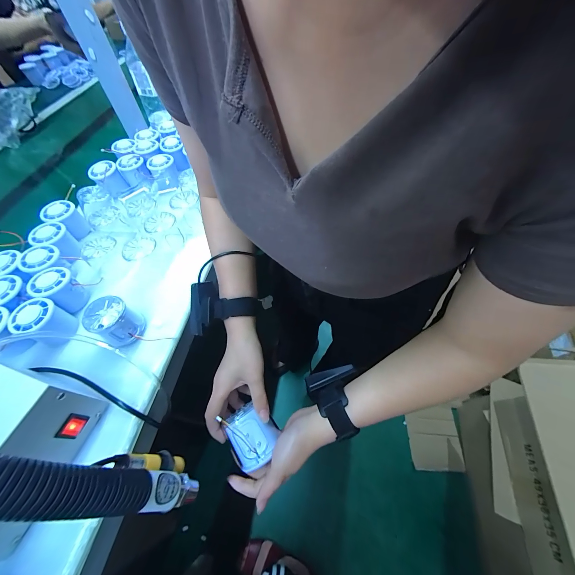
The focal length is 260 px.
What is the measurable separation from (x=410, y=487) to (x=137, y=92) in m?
1.421

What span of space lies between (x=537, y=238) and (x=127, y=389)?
0.443 m

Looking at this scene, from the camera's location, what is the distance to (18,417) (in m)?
0.241

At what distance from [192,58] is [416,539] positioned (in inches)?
48.39

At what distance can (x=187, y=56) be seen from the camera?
153mm

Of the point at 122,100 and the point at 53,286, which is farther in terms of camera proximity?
the point at 122,100

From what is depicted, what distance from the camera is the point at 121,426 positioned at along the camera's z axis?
1.082 feet

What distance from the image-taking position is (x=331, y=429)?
272 millimetres

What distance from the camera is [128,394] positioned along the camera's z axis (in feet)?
1.154

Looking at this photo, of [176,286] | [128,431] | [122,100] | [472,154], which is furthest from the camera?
[122,100]

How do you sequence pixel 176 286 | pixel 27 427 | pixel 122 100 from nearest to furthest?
pixel 27 427 → pixel 176 286 → pixel 122 100

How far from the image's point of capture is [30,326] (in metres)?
0.350

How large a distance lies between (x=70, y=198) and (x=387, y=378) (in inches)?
25.43

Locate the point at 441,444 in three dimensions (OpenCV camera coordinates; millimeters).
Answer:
(565, 576, 941)

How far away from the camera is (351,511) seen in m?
0.859

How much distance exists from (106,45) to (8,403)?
70.7 centimetres

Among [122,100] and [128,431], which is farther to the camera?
[122,100]

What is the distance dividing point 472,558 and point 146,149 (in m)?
1.434

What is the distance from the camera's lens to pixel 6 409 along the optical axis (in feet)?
0.807

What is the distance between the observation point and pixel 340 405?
278mm

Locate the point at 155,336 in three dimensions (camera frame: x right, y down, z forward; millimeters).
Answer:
(-218, 80, 422)

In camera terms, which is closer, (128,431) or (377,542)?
(128,431)

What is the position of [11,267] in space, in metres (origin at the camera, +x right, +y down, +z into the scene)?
(-0.438, -0.032, 0.407)
